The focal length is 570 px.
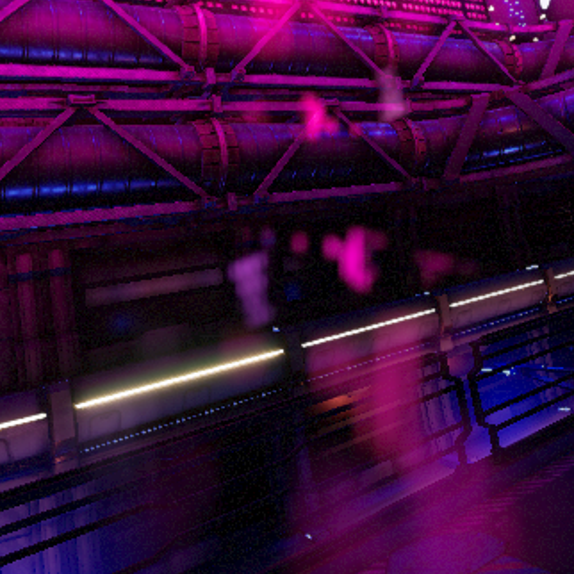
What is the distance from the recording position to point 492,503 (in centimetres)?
574

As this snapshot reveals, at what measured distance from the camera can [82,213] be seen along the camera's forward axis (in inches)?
379

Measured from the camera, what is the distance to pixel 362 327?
15.2m

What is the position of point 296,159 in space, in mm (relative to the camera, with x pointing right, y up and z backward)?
(223, 2747, -11821)

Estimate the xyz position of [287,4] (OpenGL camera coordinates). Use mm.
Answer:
(10, 6449, -12078)

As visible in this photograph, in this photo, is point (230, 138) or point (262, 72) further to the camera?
point (262, 72)

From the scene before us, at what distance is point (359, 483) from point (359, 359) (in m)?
3.21

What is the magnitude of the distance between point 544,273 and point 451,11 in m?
9.22

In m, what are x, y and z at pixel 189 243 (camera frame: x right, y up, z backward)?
(-2.37, 1.20, -14.46)

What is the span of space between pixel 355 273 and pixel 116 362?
695cm

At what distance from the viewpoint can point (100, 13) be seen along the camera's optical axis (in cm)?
1030

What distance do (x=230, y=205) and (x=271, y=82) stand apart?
3.10m

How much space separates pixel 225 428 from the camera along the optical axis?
474 centimetres

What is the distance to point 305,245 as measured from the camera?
1603 cm

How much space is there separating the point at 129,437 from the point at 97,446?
622 millimetres

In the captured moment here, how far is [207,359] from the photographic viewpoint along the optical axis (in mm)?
13298

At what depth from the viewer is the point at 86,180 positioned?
9.93 metres

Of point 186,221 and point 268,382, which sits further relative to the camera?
point 268,382

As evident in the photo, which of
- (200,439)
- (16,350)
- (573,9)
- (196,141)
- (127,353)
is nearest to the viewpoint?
(200,439)

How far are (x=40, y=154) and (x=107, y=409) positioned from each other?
5.29 m

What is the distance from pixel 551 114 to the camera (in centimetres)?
1299

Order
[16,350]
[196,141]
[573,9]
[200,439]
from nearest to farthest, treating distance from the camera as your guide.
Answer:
[200,439], [196,141], [16,350], [573,9]

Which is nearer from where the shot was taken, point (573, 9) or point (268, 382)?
point (268, 382)
